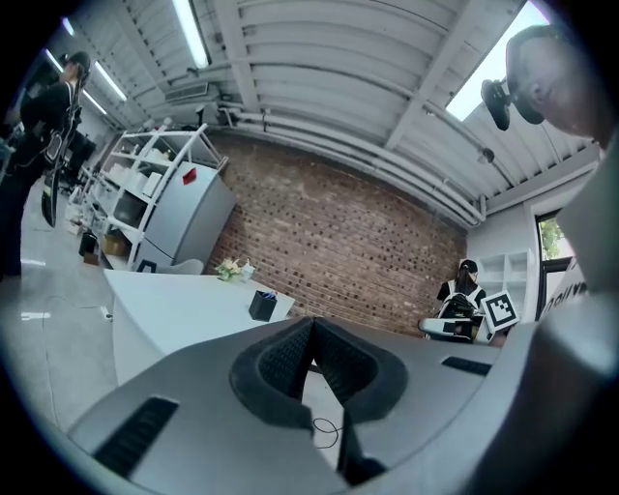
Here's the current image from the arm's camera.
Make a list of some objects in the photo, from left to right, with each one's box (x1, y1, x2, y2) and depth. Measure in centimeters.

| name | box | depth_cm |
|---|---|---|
| white chair | [137, 259, 204, 276] | 89.3 |
| flower bouquet | [215, 258, 241, 281] | 95.3 |
| black pen holder | [249, 291, 277, 322] | 62.1 |

